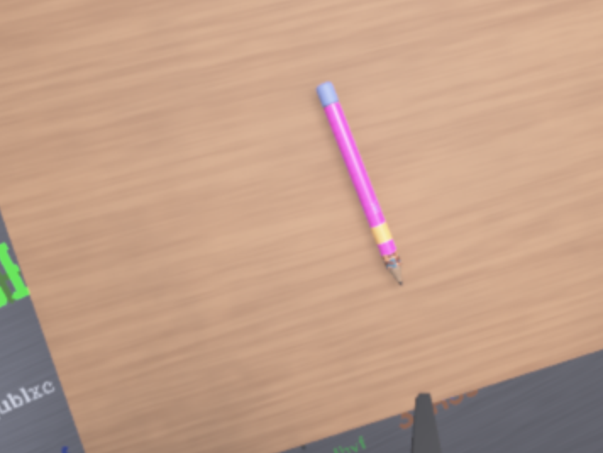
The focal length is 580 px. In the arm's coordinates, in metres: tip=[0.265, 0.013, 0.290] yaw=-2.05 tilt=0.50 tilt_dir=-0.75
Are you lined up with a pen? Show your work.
Pen: at (359, 178)
Spot straight below the gripper: (359, 262)
Offset right in the image ≈ -0.001 m
Offset up in the image ≈ 0.046 m
Image right, in the arm's axes = (cos(yaw), sin(yaw)) = (cos(-2.05), sin(-2.05)) = (-0.461, -0.887)
Image up, in the arm's axes = (-sin(yaw), cos(yaw)) = (0.887, -0.461)
Move = offset right · image right + offset up · image up = -0.001 · (-0.461, -0.887) + 0.046 · (0.887, -0.461) = (0.041, -0.020) m
Goal = tip + move = (0.265, 0.013) + (0.041, -0.020) = (0.306, -0.007) m
Distance to move = √(0.041² + (-0.020)²) = 0.046 m
Lined up (within 0.02 m)? 0.046 ≥ 0.02, so no
